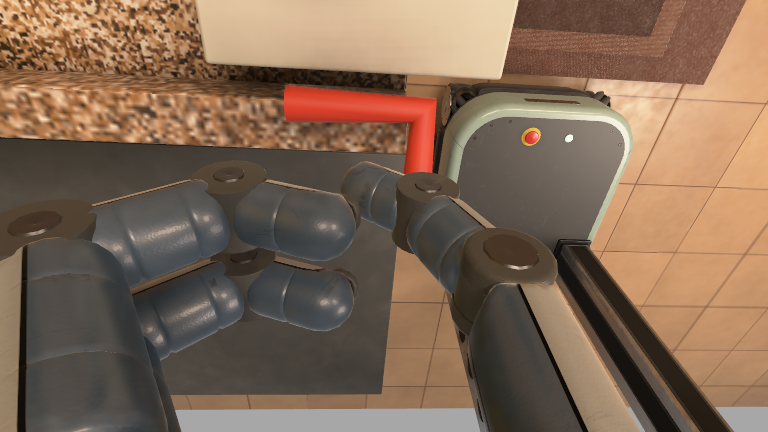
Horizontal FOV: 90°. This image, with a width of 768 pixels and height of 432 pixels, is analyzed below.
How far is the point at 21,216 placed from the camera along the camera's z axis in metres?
0.067

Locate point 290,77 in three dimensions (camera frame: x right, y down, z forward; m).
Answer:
(-0.056, -0.083, 0.230)

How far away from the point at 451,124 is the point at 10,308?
3.389 feet

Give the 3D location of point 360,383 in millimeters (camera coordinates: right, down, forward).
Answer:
(-51, 362, 835)

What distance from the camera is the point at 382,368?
81.0cm

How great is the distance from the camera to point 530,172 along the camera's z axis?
102.3 cm

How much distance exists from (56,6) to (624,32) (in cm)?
125.8

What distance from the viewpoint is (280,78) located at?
0.756 ft

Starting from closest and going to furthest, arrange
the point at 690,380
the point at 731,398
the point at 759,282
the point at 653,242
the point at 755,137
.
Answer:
the point at 690,380 → the point at 755,137 → the point at 653,242 → the point at 759,282 → the point at 731,398

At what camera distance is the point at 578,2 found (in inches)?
40.00

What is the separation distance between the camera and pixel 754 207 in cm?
144.1

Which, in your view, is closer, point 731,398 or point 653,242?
point 653,242

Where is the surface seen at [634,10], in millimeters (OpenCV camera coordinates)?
(669, -549, 1032)

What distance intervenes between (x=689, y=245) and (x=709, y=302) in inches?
15.95

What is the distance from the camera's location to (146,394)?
4.7 centimetres

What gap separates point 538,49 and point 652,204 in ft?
2.527

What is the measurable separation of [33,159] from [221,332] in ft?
1.304

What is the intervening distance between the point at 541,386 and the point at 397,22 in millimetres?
160

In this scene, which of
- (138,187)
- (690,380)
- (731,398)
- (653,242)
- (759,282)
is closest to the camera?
(138,187)

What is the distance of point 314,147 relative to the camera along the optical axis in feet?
0.734

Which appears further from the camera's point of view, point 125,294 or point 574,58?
point 574,58

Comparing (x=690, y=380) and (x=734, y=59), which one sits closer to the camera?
(x=690, y=380)

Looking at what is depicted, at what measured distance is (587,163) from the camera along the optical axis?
3.331ft
